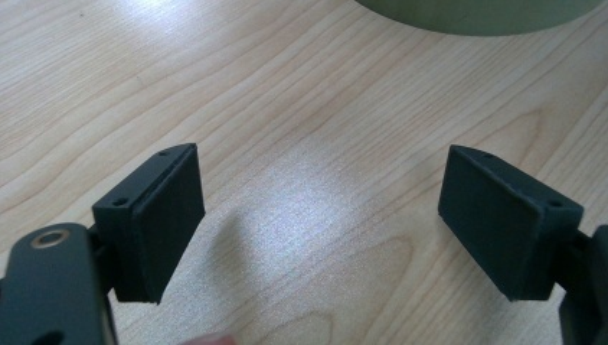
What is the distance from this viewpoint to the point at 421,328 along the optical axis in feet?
0.310

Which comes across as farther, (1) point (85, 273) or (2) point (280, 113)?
(2) point (280, 113)

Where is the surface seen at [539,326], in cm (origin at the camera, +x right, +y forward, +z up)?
(7.0, 9.2, -4.6)

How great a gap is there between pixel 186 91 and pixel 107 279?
100mm

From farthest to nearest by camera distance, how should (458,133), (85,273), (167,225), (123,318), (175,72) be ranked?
1. (175,72)
2. (458,133)
3. (123,318)
4. (167,225)
5. (85,273)

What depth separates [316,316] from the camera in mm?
98

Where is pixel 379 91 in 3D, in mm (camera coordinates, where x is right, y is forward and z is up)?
(33, 137, 35)

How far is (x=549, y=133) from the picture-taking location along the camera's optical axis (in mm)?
122

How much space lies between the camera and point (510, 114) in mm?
127

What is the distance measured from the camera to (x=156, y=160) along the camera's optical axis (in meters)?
0.085

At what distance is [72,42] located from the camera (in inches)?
6.61

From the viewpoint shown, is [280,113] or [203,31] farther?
[203,31]

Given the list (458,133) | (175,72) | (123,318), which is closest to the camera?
(123,318)

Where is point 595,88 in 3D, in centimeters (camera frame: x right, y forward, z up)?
(12.2, 13.0, 3.5)

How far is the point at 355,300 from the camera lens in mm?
100

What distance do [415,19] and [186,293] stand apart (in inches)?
6.08

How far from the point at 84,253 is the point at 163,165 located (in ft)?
0.094

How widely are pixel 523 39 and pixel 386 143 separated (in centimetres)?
8.8

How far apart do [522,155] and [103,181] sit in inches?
6.52

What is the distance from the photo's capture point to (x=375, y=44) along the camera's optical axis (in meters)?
0.150

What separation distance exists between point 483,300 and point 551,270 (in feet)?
0.110

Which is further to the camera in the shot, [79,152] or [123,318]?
[79,152]

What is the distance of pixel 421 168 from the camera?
0.119 meters
